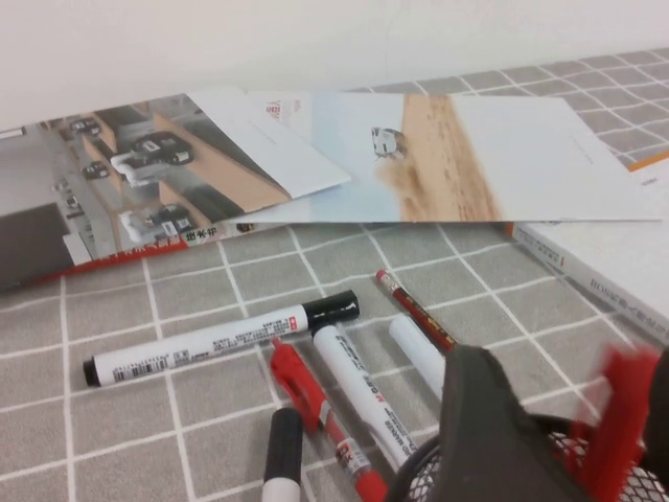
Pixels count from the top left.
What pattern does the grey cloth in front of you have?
It has a grid of thin white lines.
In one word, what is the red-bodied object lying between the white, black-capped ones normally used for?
Writing
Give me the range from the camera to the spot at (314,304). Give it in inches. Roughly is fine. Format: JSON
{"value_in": 14}
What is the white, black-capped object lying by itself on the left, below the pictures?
A marker pen
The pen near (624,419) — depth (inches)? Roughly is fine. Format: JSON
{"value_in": 6}
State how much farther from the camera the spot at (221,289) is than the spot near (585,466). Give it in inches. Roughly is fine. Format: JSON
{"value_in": 9}
